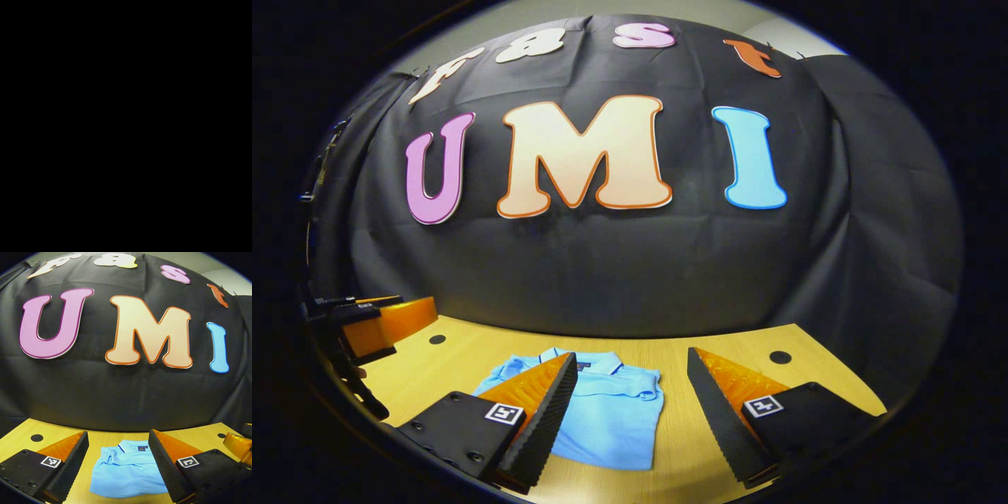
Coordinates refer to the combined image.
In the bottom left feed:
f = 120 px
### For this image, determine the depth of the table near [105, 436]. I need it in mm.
411 mm

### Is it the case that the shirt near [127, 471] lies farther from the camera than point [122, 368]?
no

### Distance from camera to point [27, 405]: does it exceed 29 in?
no

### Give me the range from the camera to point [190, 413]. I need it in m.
0.473 m

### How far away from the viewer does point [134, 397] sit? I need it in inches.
16.5 in

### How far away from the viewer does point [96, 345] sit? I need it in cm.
36.3 cm

